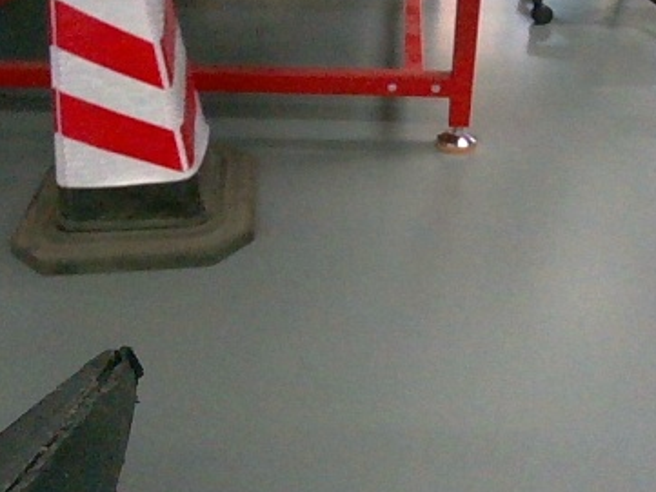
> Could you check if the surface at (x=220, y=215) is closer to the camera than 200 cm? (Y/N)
Y
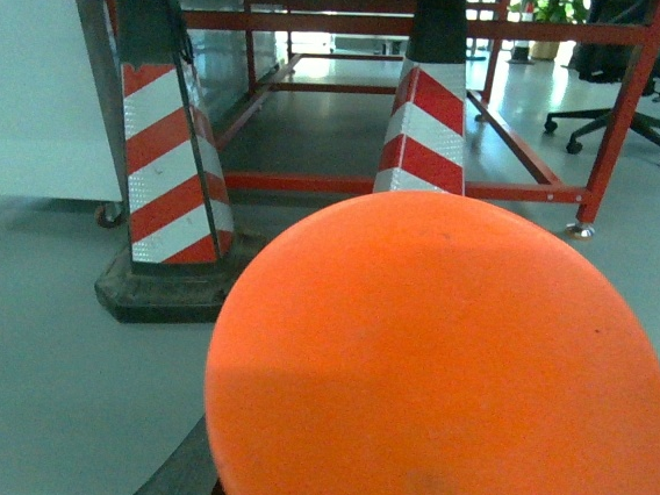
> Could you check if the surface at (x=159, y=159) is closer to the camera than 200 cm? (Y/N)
Y
